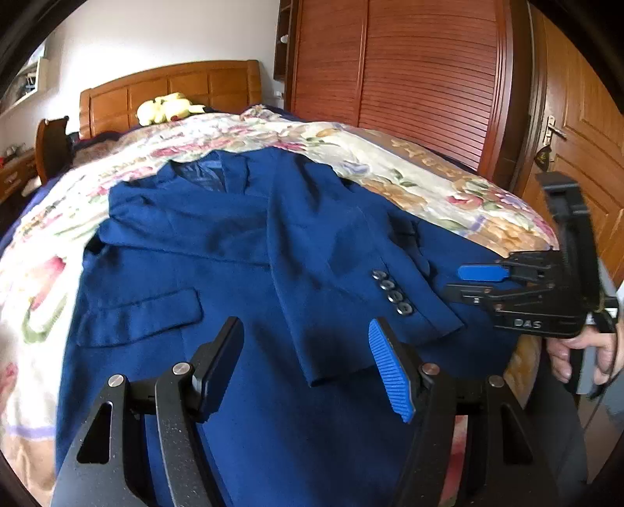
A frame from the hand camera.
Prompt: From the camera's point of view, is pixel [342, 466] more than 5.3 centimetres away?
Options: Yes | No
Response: Yes

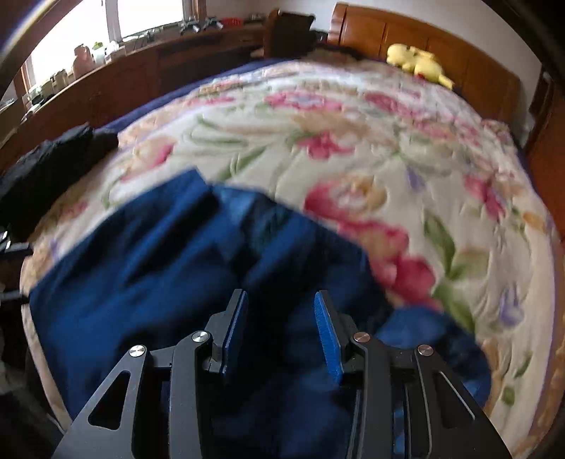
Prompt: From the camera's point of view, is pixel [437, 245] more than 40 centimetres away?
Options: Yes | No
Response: No

